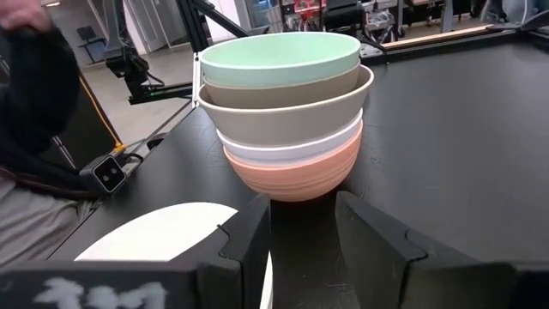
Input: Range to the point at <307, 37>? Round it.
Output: Depth: 28 centimetres.
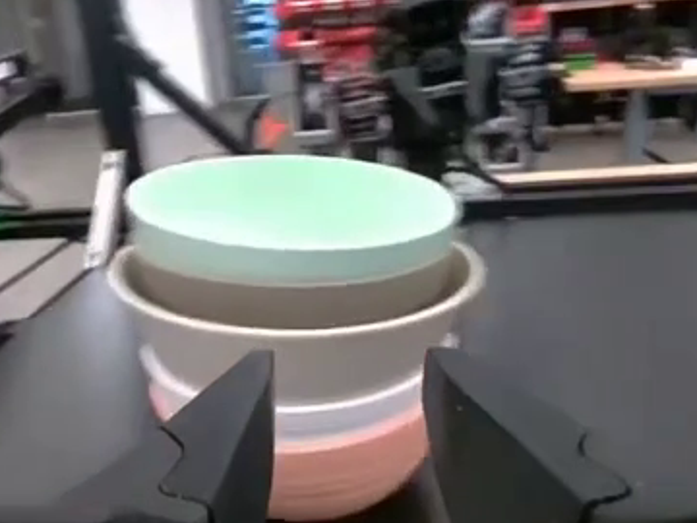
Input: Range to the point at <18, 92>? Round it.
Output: Depth: 74 centimetres.
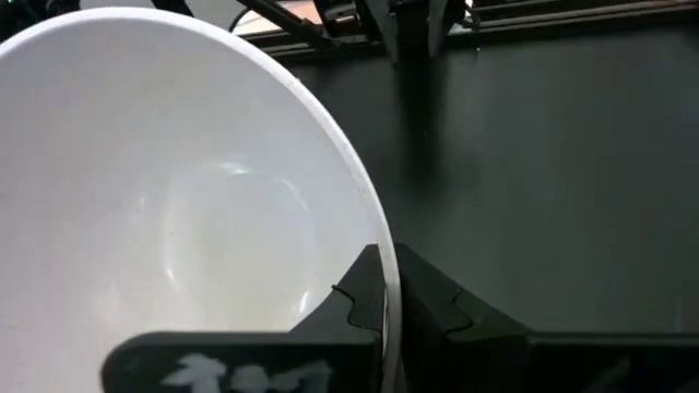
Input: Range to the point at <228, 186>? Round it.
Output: Depth: 15 centimetres.
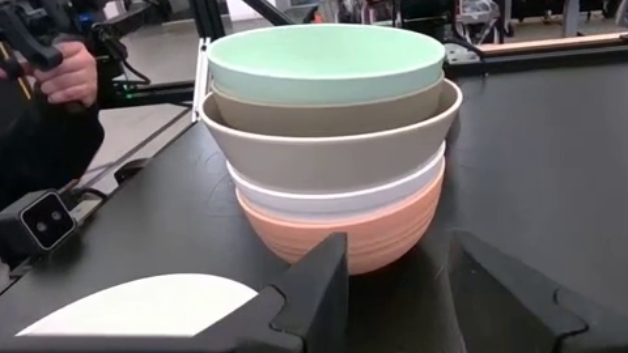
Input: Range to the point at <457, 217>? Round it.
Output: Depth: 34 centimetres.
